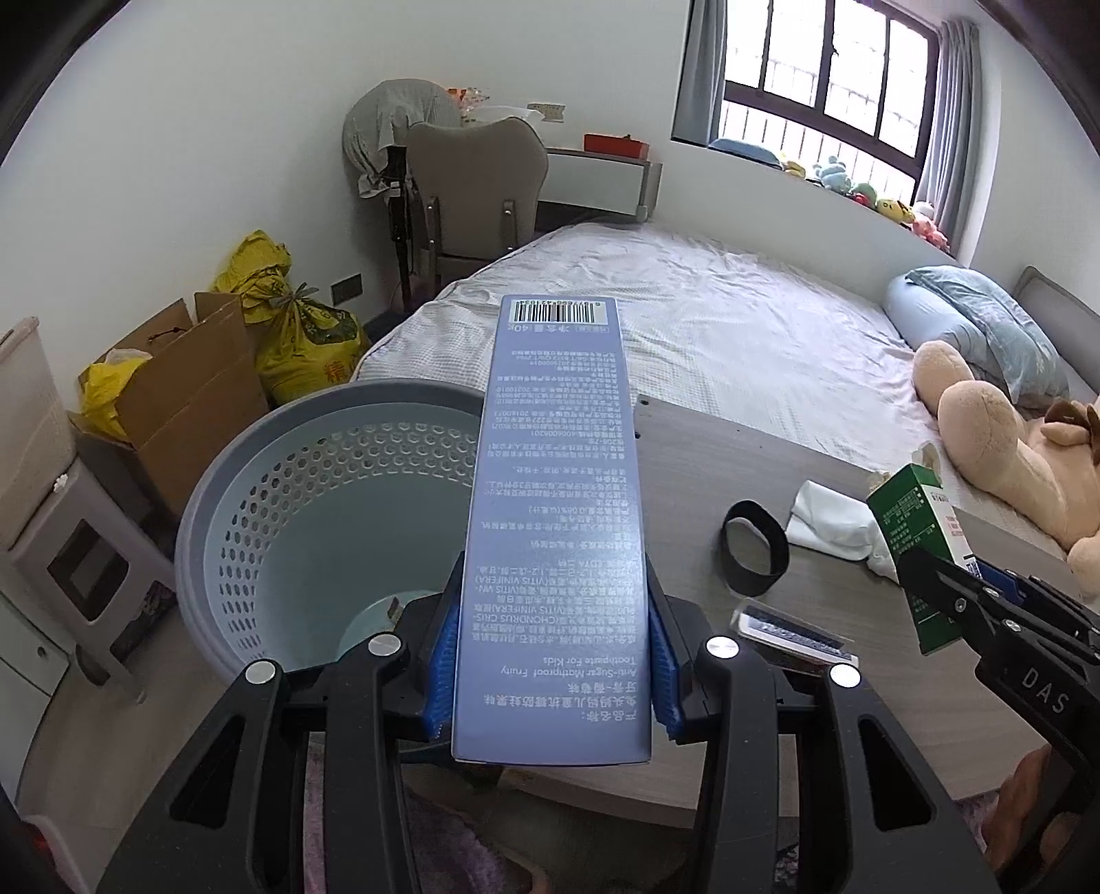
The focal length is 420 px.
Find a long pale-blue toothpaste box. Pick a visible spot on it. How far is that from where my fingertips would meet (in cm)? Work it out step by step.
Where the fingertips would meet: at (551, 580), depth ~ 13.1 cm
Long pale-blue toothpaste box: at (557, 496), depth ~ 10.6 cm
Ahead = object depth - fingertip depth = 10.6 - 13.1 = -2.5 cm
Right of the fingertips ~ 0.2 cm
Down from the fingertips ~ -2.8 cm
Straight-line distance = sqrt(ahead**2 + right**2 + down**2) = sqrt((-2.5)**2 + 0.2**2 + (-2.8)**2) = 3.8 cm
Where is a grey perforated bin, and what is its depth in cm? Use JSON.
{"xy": [227, 481], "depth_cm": 22.5}
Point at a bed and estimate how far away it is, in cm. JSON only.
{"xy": [687, 322], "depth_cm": 73.5}
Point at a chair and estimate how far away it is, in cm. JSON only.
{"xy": [475, 200], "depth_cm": 107.4}
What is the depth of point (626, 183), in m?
1.114
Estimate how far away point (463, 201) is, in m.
1.086
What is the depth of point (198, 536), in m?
0.183
